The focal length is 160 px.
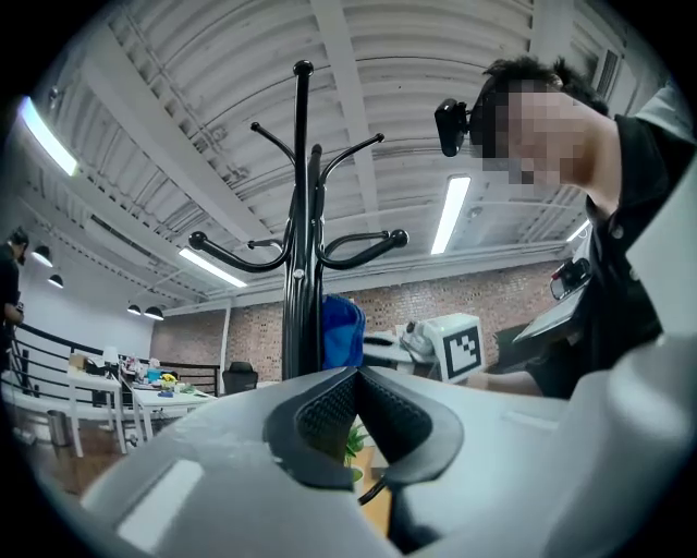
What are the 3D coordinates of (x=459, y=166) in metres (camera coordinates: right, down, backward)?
(1.160, -1.339, -1.427)

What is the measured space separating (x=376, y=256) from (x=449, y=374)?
0.16m

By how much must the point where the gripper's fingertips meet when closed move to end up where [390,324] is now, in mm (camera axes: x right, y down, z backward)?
(571, 595, -2554)

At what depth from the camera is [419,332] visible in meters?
0.19

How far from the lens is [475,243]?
2.33 metres

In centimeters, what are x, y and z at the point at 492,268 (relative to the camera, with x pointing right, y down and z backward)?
(262.0, -32.0, -260.5)

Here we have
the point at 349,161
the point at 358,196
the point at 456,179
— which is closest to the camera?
the point at 456,179

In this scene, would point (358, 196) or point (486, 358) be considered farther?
point (486, 358)

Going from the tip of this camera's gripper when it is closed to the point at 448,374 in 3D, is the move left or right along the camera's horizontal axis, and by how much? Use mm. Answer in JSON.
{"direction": "right", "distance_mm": 96}

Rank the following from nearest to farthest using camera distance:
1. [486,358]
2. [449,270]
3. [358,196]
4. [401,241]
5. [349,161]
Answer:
1. [401,241]
2. [349,161]
3. [358,196]
4. [486,358]
5. [449,270]

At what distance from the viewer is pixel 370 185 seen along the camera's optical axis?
147.4 cm

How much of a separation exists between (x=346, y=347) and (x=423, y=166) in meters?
2.01

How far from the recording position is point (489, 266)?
2627 millimetres

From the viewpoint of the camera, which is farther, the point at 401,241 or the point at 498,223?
the point at 498,223

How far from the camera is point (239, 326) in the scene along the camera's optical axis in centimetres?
318.9

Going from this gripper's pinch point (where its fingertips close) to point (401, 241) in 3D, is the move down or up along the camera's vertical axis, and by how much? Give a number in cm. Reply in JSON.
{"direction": "up", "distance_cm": 10.3}

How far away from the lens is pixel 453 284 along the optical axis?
2.68 metres

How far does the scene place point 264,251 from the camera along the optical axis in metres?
2.10

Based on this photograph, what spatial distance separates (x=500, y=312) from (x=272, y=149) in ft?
12.91

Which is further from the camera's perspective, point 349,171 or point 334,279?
point 334,279

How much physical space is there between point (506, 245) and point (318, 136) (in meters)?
3.27

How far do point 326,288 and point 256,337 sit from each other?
71.05 inches

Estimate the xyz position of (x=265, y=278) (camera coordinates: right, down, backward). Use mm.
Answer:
(-1886, -142, -3181)

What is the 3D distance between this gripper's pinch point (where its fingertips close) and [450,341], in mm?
108

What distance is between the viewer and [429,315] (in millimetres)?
2592

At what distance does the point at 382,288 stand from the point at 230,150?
2.84 metres

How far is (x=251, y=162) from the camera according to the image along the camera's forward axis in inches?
49.86
